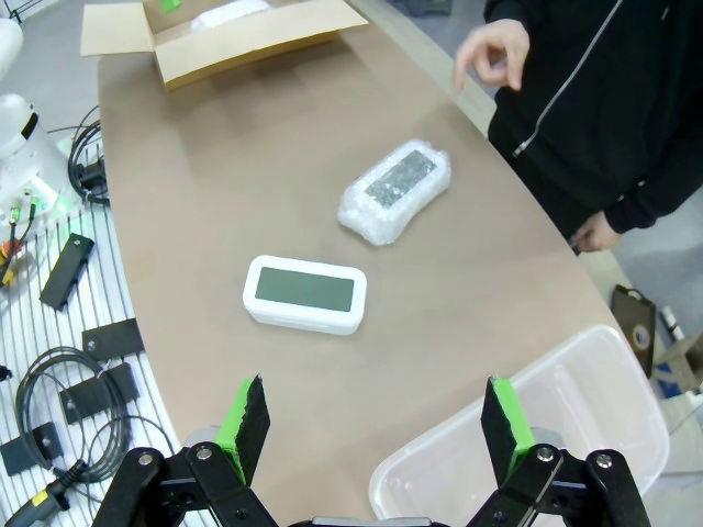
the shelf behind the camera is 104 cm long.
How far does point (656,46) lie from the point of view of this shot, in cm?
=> 36.3 centimeters
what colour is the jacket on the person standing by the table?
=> black
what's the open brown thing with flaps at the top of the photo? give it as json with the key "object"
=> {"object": "cardboard box"}
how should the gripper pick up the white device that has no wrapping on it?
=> gently by its sides, off the screen
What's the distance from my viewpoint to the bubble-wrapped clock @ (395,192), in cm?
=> 50.0 centimeters
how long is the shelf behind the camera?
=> the shelf is 104 cm long.
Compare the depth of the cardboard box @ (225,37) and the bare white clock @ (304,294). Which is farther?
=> The cardboard box
